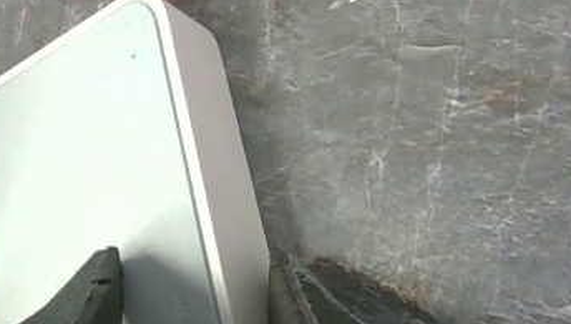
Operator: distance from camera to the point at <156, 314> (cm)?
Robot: 14.4 cm
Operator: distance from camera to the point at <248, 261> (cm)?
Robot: 14.8 cm
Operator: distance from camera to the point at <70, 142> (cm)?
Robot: 16.5 cm
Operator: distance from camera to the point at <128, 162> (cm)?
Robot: 15.5 cm
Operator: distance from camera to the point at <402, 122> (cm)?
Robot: 15.0 cm
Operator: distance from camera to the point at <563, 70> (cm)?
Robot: 13.7 cm
